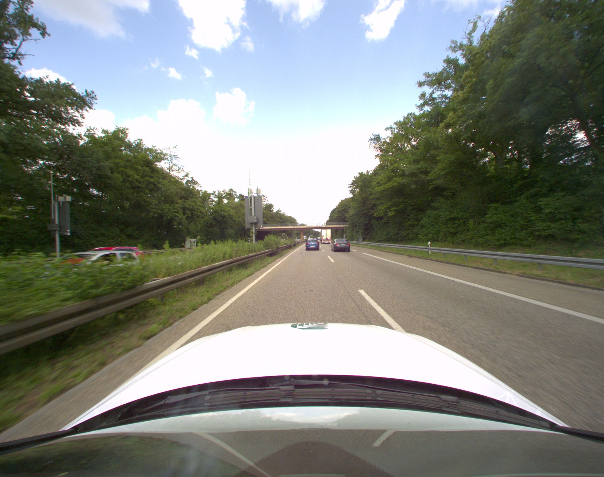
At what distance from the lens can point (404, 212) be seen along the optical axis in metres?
27.3

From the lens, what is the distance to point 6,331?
2192 mm

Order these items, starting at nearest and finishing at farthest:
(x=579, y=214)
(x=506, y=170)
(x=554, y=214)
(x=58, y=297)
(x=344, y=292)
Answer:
(x=58, y=297) → (x=344, y=292) → (x=579, y=214) → (x=554, y=214) → (x=506, y=170)

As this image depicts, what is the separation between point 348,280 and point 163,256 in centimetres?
577

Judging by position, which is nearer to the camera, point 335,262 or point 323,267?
point 323,267

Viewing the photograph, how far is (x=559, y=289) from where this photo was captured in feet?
21.0

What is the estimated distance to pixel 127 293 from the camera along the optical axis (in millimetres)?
3642

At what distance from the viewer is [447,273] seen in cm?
949

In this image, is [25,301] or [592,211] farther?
[592,211]

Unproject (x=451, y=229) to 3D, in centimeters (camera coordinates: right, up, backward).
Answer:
(1244, 63, -1928)

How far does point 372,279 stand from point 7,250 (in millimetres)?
22794

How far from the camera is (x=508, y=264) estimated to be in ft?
33.9

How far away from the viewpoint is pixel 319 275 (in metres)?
9.13

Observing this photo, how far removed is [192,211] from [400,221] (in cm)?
2872

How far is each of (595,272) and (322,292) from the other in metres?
8.79

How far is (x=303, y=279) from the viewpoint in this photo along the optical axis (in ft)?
27.7

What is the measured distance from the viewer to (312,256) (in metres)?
19.4

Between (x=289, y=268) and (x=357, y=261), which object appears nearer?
(x=289, y=268)

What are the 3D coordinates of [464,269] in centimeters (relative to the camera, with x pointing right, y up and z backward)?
(742, -150, -1062)

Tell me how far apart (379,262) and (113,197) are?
29.8 meters

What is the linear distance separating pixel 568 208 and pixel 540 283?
6792mm

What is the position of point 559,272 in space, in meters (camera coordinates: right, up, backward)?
(8.71, -1.21, -7.78)

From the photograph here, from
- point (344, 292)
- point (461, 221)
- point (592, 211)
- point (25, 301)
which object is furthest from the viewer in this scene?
point (461, 221)
